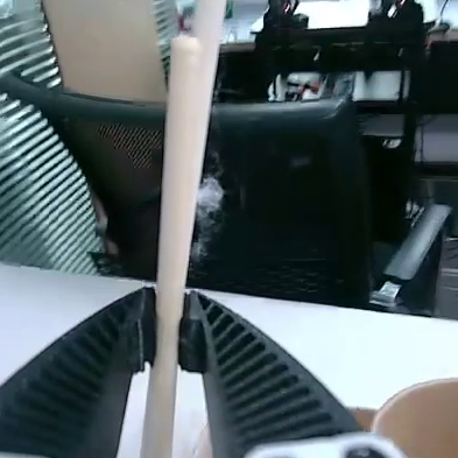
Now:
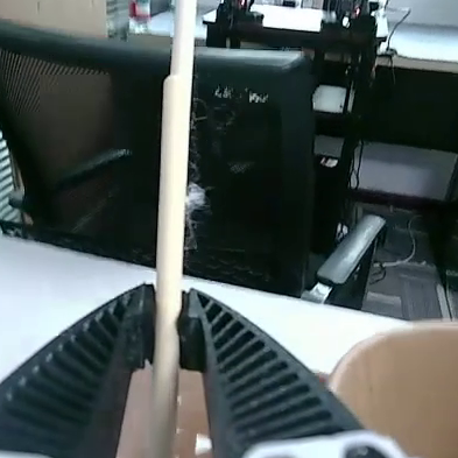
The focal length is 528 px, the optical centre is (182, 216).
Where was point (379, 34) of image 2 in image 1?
[427, 19]
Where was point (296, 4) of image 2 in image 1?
out of view
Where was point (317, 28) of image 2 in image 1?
[364, 22]
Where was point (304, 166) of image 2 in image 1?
[358, 187]
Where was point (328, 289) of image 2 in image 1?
[397, 287]
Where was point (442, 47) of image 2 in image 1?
out of view
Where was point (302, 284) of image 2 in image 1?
[370, 285]
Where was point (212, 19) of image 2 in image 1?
[259, 28]
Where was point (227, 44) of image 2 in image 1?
[276, 51]
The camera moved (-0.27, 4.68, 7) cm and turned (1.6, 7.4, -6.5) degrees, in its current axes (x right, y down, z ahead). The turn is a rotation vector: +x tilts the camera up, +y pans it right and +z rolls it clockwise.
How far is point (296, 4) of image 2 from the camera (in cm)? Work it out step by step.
Same point in image 1: out of view, so can't triangulate
Depth by eye: about 131.3 cm
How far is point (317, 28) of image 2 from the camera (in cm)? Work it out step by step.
Same point in image 1: (364, 22)
Lens distortion: small
With the camera's turn undone = (364, 22) rotated by (-1.6, -7.4, 6.5) degrees = (308, 62)
Shift in y = 62 - 28 = 34 px
Pixels from centre = 62 - 216 = -154 px
Depth = (focal length * move down - pixels from centre * move ahead) / shift = (528 * 4.68 - (-154) * 7) / 34 = (2471.04 - (-1078)) / 34 = 3549.04 / 34 = 104.4 cm
